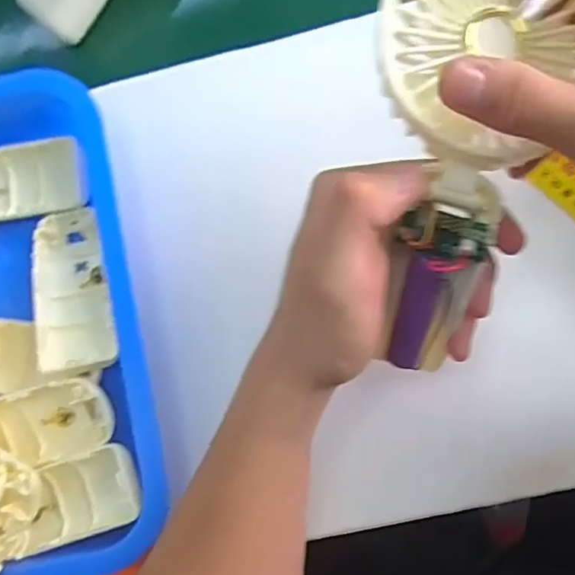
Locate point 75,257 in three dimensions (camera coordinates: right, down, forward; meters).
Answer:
(-0.127, -0.014, 0.413)

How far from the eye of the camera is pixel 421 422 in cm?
34.9

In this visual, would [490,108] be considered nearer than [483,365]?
Yes

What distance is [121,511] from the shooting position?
34.9 centimetres

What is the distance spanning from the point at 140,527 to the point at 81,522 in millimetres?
42

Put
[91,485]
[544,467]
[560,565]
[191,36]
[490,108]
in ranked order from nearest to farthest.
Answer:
[490,108]
[544,467]
[91,485]
[560,565]
[191,36]

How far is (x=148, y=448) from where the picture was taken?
0.355 m

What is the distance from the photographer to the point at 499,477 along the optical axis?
0.330 meters

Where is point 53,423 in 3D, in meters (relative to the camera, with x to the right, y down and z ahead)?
(-0.134, 0.085, 0.380)

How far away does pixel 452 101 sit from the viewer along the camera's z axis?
20.2 cm

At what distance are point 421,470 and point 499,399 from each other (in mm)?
65

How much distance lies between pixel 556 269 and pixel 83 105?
0.977 ft

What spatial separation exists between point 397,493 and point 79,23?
369 mm

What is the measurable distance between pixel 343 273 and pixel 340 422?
0.155m

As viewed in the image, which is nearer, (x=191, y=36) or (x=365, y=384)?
(x=365, y=384)

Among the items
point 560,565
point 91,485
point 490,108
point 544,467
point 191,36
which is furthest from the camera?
point 191,36

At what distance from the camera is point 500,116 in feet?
0.657

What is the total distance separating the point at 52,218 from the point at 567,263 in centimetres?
32.1

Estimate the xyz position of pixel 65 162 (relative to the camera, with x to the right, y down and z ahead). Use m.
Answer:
(-0.130, -0.073, 0.415)

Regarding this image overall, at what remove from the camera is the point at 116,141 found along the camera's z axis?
414 mm

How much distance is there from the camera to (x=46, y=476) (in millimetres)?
369

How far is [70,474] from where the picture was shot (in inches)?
14.39

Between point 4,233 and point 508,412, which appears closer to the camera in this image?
point 508,412
